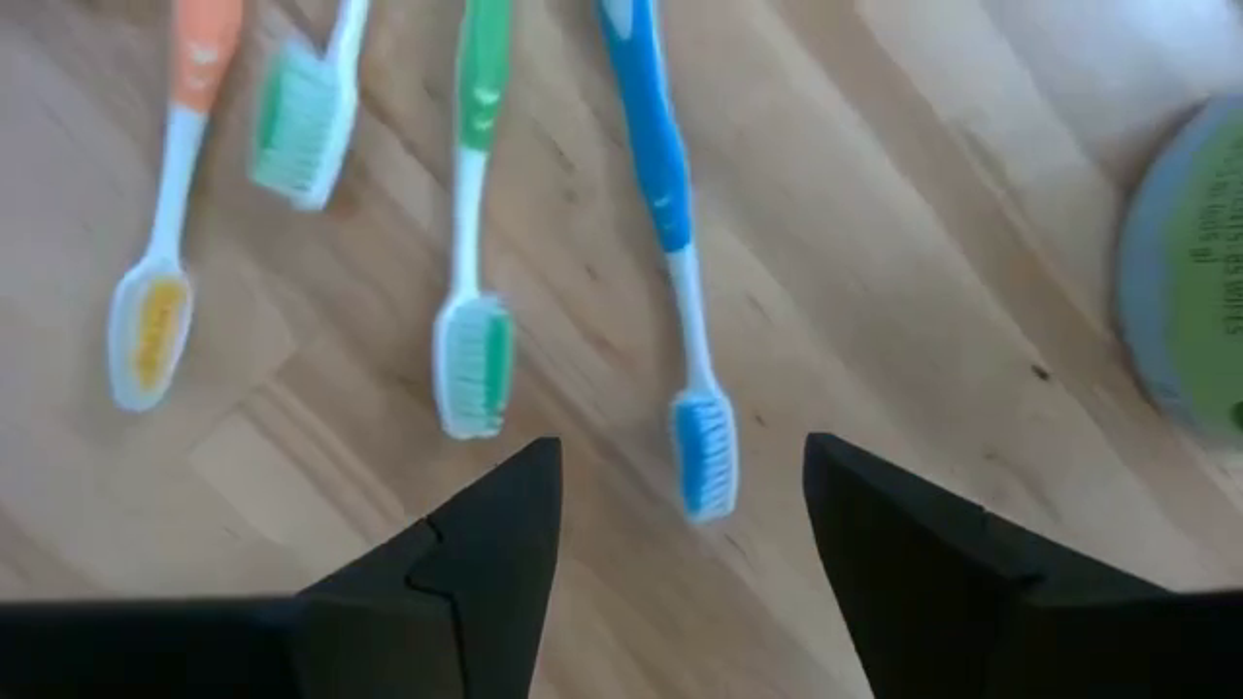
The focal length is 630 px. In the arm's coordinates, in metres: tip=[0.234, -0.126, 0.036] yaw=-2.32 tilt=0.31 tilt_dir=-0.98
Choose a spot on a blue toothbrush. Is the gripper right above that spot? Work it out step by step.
Blue toothbrush: at (663, 232)
Going straight down, the gripper lands at: (667, 418)
Gap right in the image ≈ -0.001 m
Gap up in the image ≈ 0.043 m
Image right, in the arm's axes = (cos(yaw), sin(yaw)) = (cos(-2.32), sin(-2.32)) = (-0.681, -0.732)
Image up, in the arm's axes = (-sin(yaw), cos(yaw)) = (0.732, -0.681)
Move = gap right · image right + gap up · image up = -0.001 · (-0.681, -0.732) + 0.043 · (0.732, -0.681) = (0.032, -0.029) m
Target = tip + move = (0.234, -0.126) + (0.032, -0.029) = (0.266, -0.155) m
Distance to move = √(0.032² + (-0.029)²) = 0.043 m
Lined up (within 0.02 m)? 0.043 ≥ 0.02, so no
